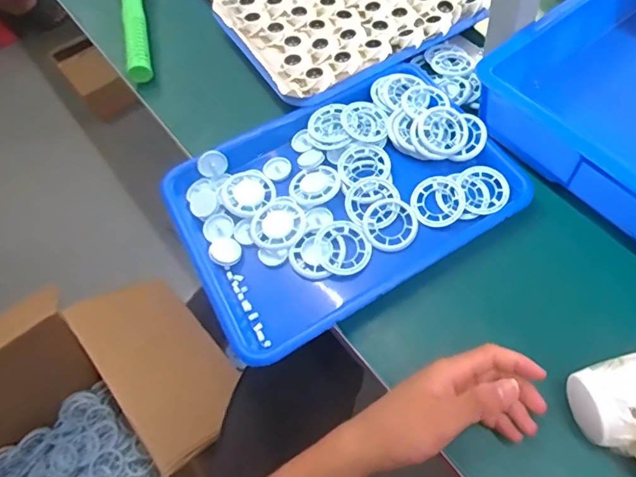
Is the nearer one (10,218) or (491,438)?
(491,438)

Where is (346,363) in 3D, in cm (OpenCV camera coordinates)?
(4.3, 15.2, 66.3)

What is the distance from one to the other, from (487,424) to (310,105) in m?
0.39

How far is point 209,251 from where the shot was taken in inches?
21.57

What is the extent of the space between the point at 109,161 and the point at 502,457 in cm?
152.3

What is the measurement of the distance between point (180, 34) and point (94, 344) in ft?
1.79

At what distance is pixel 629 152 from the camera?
550mm

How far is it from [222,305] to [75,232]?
127.3cm

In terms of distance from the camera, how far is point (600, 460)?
0.40m

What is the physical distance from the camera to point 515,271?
539 mm

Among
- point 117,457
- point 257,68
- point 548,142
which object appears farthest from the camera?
point 117,457

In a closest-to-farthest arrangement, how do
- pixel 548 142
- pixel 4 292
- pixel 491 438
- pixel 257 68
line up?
1. pixel 491 438
2. pixel 548 142
3. pixel 257 68
4. pixel 4 292

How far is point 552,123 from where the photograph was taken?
517mm

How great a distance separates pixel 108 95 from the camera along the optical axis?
5.528ft

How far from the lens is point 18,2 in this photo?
1.97 m

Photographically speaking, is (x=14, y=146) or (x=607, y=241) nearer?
(x=607, y=241)

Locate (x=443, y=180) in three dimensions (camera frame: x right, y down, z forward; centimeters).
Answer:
(14.1, -6.5, 53.8)

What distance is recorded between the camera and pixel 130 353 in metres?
0.99

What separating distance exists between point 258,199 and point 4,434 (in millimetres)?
835

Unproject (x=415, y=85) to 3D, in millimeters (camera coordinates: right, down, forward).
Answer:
(120, -188, 585)

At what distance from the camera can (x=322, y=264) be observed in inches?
20.59

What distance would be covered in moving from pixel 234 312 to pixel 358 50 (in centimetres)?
35.4

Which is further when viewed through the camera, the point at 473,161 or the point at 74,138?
the point at 74,138
